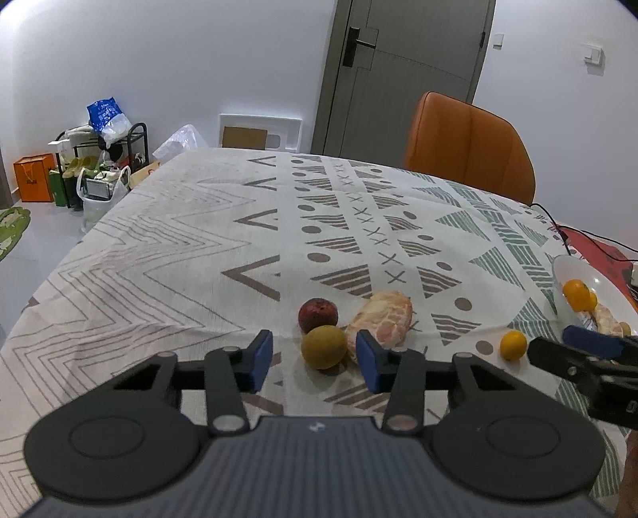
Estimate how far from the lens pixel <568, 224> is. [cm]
~81.3 centimeters
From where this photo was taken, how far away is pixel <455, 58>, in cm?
~123.7 centimeters
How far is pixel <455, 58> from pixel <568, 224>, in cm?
~111.9 centimeters
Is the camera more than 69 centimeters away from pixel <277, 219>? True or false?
False
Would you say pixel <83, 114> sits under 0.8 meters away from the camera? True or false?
False
